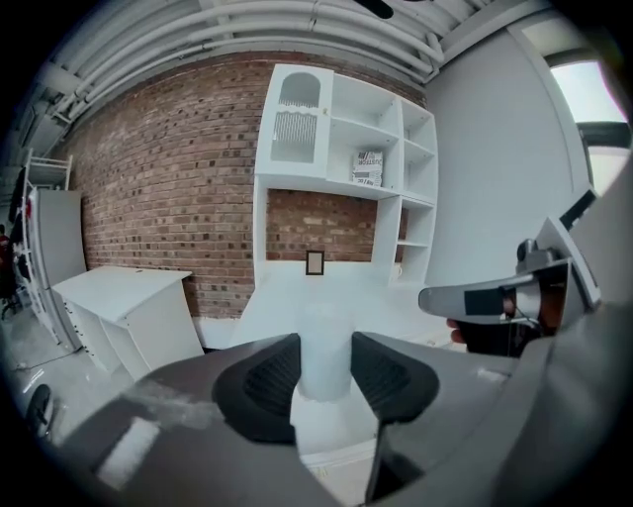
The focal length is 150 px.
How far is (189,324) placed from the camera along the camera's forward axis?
0.750 m

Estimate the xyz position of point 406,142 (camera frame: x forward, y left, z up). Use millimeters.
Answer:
(627, -469, 611)

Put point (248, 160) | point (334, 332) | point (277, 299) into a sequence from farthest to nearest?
point (248, 160), point (277, 299), point (334, 332)

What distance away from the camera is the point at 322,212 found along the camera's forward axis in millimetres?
920

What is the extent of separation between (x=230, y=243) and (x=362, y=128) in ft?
3.217

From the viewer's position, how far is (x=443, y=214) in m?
0.973

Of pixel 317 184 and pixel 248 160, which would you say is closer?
pixel 317 184

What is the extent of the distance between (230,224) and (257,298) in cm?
53.9

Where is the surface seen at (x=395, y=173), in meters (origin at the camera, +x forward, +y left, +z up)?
(0.686, -0.402, 0.430)

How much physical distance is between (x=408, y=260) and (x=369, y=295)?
1.656 feet

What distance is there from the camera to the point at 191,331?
75.1cm

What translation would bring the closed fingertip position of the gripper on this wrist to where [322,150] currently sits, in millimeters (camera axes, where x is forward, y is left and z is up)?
(443, -7, 495)

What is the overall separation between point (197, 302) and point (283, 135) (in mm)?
1182

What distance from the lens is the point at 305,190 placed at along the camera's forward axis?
2.667 ft

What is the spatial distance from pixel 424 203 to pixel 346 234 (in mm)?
514

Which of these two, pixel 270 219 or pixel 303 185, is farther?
pixel 270 219

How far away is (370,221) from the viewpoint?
994mm

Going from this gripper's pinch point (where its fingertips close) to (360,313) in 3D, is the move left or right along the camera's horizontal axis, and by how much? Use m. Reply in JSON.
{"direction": "right", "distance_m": 0.143}

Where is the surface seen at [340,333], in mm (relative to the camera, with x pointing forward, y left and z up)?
(101, -16, -57)

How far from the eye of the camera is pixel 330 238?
38.11 inches

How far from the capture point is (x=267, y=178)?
0.597m

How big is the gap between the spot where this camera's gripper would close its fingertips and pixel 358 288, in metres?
0.665

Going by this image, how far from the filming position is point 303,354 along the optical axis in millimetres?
101

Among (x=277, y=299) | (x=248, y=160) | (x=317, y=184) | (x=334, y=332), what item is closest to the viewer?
(x=334, y=332)

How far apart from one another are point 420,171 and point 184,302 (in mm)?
1743

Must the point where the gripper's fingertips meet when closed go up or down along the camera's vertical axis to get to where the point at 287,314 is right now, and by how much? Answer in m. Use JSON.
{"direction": "down", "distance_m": 0.152}
